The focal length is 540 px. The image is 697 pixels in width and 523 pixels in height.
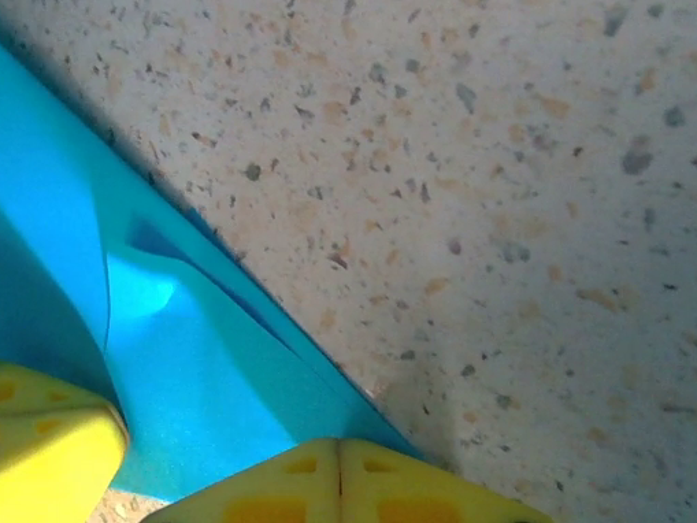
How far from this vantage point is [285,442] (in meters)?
0.100

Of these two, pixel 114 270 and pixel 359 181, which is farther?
pixel 114 270

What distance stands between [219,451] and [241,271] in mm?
39

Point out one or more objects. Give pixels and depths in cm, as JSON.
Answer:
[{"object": "worktop", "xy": [511, 141], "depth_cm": 7.2}]

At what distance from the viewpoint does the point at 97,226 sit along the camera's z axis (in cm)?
12.0

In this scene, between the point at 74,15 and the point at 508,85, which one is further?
the point at 74,15

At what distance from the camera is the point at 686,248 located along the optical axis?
0.205 feet

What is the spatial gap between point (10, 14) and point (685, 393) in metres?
0.175

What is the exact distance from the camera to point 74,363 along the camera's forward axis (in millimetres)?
134

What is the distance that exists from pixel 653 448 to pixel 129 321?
0.101m

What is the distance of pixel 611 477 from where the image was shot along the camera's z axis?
7.0cm

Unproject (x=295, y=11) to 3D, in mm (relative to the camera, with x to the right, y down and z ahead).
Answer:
(-9, -42, 90)

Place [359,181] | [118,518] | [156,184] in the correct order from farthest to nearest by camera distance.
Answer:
1. [118,518]
2. [156,184]
3. [359,181]

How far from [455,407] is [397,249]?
0.026 meters

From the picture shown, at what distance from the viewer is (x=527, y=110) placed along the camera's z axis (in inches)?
2.79

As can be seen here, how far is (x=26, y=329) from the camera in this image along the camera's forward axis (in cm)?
14.1

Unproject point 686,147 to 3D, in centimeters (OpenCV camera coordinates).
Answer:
(3.8, -1.3, 6.2)

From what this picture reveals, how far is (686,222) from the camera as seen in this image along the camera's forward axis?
2.45 inches
